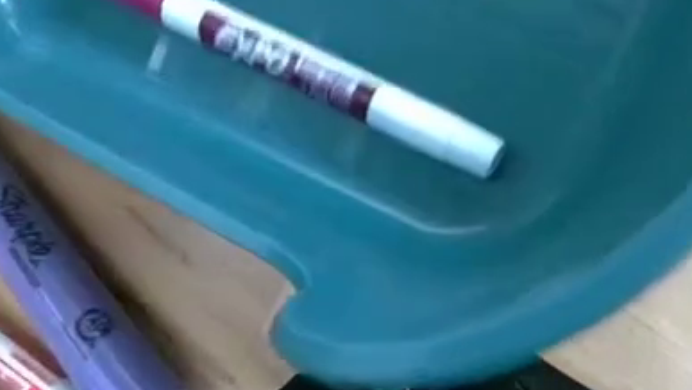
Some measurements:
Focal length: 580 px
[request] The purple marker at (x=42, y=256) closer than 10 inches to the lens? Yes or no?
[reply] yes
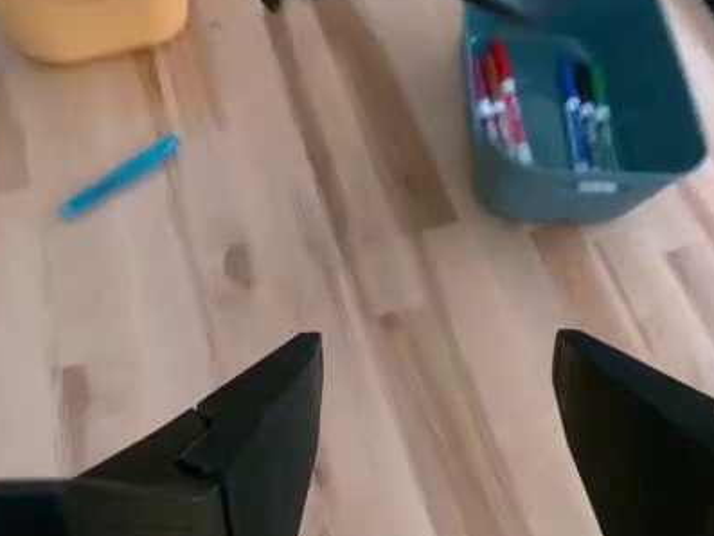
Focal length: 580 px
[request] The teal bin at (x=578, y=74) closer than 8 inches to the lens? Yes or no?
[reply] no
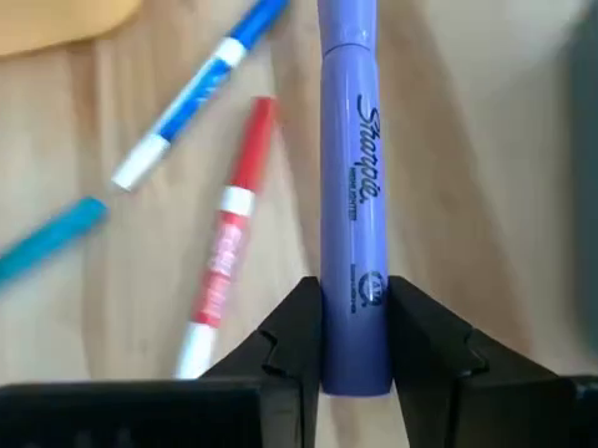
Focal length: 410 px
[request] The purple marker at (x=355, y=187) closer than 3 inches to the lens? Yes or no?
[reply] no
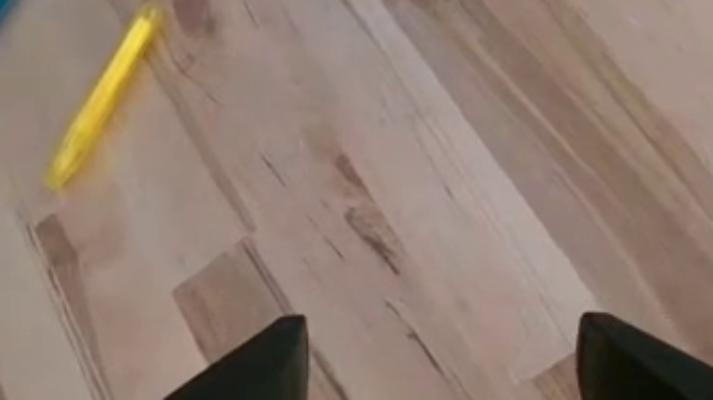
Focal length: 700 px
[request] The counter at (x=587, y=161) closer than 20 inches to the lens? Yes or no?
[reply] yes
